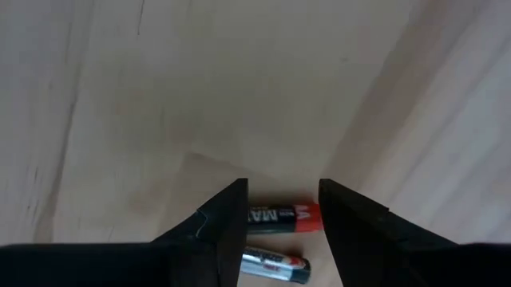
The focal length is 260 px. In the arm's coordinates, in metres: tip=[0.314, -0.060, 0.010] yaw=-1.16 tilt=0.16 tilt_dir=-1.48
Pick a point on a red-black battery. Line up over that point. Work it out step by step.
Red-black battery: pixel (283, 215)
Where the gripper would land: (273, 167)
Offset right in the image ≈ 0.004 m
Offset up in the image ≈ -0.021 m
Image right, in the arm's axes = (cos(yaw), sin(yaw)) = (cos(-1.16), sin(-1.16)) = (0.399, -0.917)
Image up, in the arm's axes = (-sin(yaw), cos(yaw)) = (0.917, 0.399)
Move = offset right × image right + offset up × image up = 0.004 × (0.399, -0.917) + (-0.021) × (0.917, 0.399) = (-0.018, -0.012) m
Goal = tip + move = (0.314, -0.060) + (-0.018, -0.012) = (0.296, -0.072) m
Length of the move = √((-0.018)² + (-0.012)²) = 0.022 m
Lined up already (within 0.02 m)? 0.022 ≥ 0.02, so no
